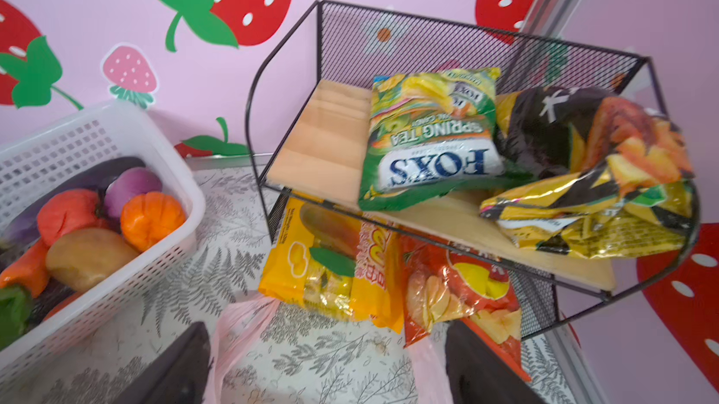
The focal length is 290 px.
Q1. What's the sideways correction so the jaws line up with the onion near 137,181 (centimetres)?
A1. left: 24

Q2. How far do the fingertips need to slide left or right to match up with the carrot near 27,273 (centimetres)?
A2. left: 30

Q3. How much more must the gripper move forward for its fingers to be level with the carrot near 27,273 (centimetres)? Digits only.
A3. 16

Q4. In the approach direction, what's the distance between the fingertips and the onion near 137,181 (centimetres)? Digits only.
A4. 28

